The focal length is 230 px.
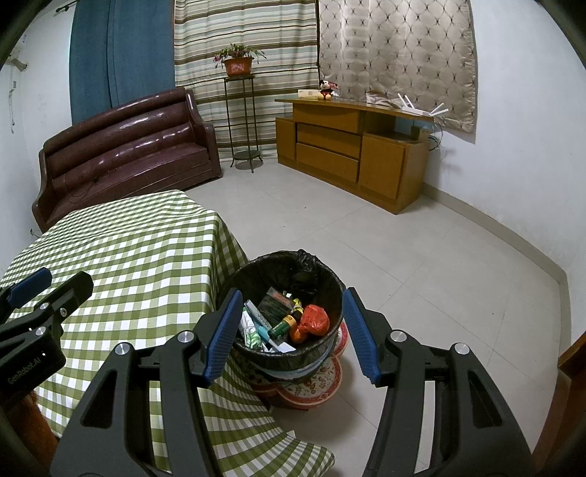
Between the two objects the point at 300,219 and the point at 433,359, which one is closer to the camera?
the point at 433,359

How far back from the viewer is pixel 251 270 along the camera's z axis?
43.3 centimetres

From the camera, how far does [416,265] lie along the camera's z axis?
1031mm

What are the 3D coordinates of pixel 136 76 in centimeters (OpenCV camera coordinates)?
(-159.0, -162.7, 141.8)

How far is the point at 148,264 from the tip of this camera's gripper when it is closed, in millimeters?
247

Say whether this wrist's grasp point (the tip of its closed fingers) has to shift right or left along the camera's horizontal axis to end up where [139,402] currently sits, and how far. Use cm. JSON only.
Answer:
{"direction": "left", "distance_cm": 5.5}

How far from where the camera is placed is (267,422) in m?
0.283

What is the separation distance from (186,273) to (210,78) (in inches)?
93.95

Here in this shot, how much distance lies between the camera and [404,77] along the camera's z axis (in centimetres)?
121.2

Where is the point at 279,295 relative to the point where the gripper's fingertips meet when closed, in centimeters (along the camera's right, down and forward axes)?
(-2.6, 6.2, 25.0)

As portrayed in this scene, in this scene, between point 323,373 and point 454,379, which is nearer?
point 454,379

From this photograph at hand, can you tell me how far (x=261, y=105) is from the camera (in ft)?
6.371

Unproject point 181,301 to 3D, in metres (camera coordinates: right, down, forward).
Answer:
(-0.123, 0.069, 0.219)

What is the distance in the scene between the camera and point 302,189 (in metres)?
1.708

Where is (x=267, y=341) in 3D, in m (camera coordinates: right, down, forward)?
(-0.045, 0.182, 0.367)

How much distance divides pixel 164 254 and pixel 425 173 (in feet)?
5.934

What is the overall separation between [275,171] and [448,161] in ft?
4.824

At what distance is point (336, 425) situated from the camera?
494mm

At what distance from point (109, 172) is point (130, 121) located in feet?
1.810

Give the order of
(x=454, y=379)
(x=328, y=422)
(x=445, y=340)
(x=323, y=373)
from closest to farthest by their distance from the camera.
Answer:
(x=454, y=379) → (x=323, y=373) → (x=328, y=422) → (x=445, y=340)

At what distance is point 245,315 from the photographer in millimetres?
384

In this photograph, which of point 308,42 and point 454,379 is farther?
point 308,42

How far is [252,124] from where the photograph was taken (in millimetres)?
2015

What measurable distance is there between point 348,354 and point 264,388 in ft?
1.210

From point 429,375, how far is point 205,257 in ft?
0.900

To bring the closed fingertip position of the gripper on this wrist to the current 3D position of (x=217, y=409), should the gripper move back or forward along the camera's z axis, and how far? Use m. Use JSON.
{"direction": "forward", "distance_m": 0.027}

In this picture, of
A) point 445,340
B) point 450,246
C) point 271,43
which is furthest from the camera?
point 271,43
